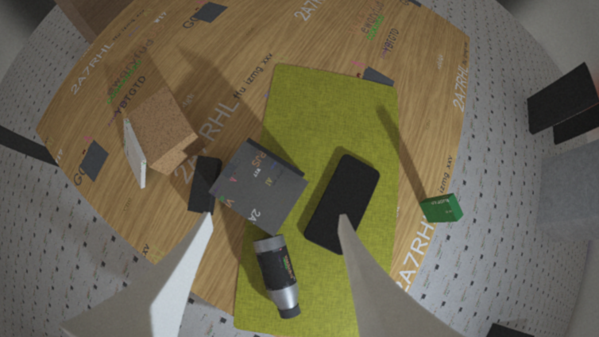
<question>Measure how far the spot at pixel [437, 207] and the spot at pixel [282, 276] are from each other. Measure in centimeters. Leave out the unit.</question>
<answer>24.6</answer>
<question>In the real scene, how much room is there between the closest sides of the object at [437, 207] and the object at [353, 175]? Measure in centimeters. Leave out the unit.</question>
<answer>8.7</answer>
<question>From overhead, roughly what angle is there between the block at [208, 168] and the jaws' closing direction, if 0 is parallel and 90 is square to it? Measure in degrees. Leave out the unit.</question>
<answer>83</answer>
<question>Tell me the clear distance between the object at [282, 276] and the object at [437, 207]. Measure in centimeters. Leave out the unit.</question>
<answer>22.7</answer>
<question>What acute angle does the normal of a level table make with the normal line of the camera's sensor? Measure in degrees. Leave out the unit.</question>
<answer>14</answer>
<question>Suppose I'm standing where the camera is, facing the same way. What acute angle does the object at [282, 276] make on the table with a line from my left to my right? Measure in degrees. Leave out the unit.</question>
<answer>75</answer>
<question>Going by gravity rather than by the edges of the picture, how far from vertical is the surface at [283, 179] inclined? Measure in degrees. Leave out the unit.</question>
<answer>90</answer>
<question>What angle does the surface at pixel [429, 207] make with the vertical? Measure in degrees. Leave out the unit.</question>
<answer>0</answer>
